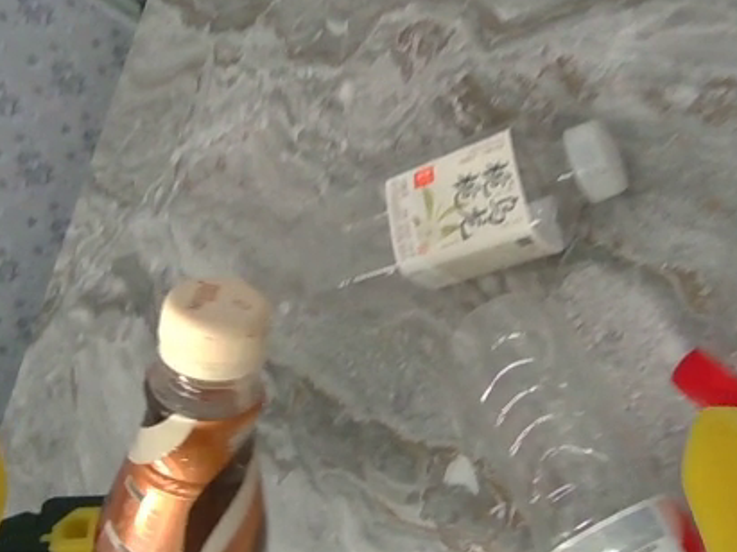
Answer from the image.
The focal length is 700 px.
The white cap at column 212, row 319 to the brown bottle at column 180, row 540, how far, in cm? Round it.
Estimated: 7 centimetres.
